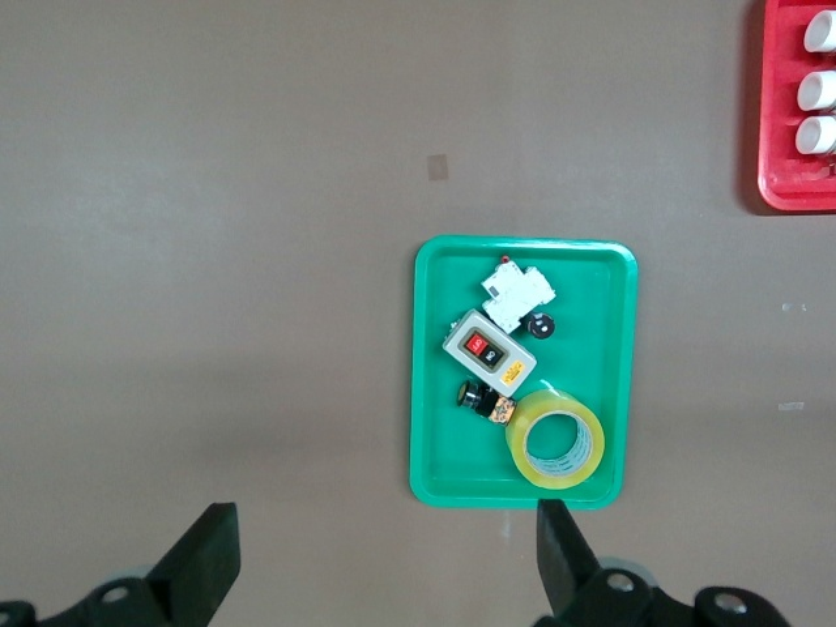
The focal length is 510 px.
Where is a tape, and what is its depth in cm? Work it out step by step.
Pixel: (558, 473)
Opposite edges: (511, 419), (599, 463)
Apparent size = sqrt((599 - 511)**2 + (463 - 419)**2) = 98 px
Physical size ~ 11.7 cm
Distance = focal length * physical size / apparent size = 510 * 11.7 / 98 = 60.9 cm
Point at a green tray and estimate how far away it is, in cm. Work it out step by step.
Pixel: (463, 466)
Opposite edges: (519, 507), (527, 239)
Apparent size = sqrt((527 - 519)**2 + (507 - 239)**2) = 268 px
Physical size ~ 32.9 cm
Distance = focal length * physical size / apparent size = 510 * 32.9 / 268 = 62.6 cm
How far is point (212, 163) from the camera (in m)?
0.607
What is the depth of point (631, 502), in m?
0.653
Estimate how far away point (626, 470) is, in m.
0.649
